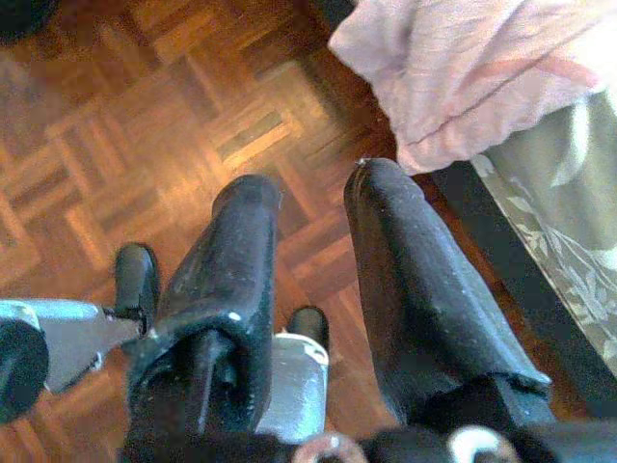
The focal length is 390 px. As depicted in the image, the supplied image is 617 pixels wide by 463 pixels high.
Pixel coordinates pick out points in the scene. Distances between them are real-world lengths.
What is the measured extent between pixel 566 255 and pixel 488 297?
45.8 cm

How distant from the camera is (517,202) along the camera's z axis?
17.71 inches

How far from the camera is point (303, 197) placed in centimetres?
68.8

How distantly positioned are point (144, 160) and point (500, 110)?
0.582 meters

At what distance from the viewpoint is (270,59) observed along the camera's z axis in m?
0.687

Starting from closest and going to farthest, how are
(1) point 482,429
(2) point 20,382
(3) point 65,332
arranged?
(1) point 482,429 → (2) point 20,382 → (3) point 65,332

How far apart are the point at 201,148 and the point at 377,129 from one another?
31.4cm

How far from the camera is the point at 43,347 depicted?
0.354 meters

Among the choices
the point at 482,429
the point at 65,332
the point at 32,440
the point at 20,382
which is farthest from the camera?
the point at 32,440

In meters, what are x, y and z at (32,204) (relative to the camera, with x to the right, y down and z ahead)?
(-0.482, -0.041, 0.681)

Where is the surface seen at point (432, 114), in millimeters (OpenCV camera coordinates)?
(119, -107, 362)

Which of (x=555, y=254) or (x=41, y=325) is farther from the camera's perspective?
(x=555, y=254)

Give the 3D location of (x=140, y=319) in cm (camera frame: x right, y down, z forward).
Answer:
(-26.6, 14.7, 62.1)

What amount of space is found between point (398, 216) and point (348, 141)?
64.4 centimetres

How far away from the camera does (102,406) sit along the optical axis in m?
0.672

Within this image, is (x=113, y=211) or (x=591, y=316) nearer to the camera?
(x=591, y=316)

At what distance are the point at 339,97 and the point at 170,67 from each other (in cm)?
30.7

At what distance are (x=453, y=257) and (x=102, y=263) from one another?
72.9 centimetres

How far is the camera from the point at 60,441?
66.9cm

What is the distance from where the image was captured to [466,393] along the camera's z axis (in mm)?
69

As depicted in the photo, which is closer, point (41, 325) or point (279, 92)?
point (41, 325)

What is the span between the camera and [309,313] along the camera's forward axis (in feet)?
2.158

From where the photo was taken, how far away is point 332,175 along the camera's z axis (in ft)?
2.262
